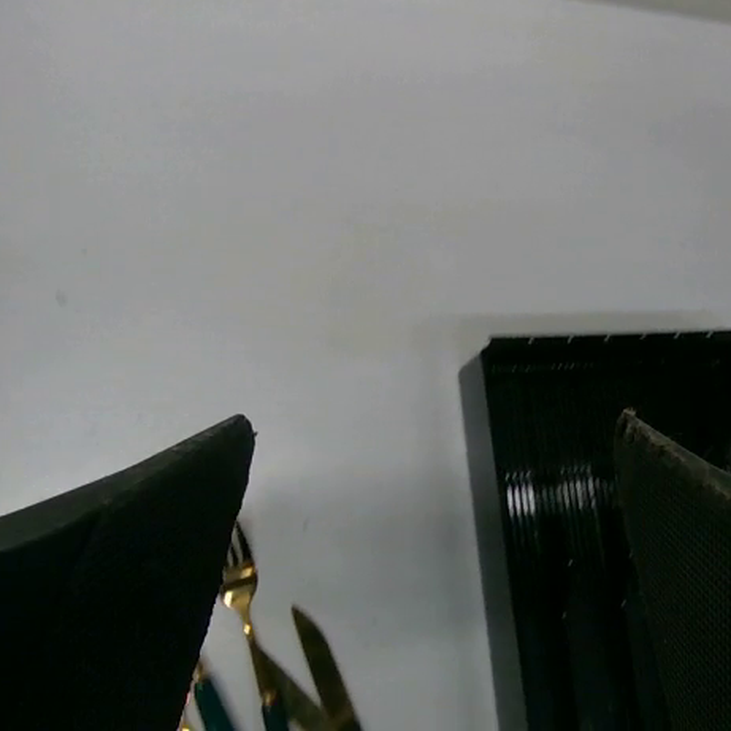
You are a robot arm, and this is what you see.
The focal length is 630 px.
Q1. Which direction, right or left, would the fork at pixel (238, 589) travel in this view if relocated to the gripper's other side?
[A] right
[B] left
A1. A

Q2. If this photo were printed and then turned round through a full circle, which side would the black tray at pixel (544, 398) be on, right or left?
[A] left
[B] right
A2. B

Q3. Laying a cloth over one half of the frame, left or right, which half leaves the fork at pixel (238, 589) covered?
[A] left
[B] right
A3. A

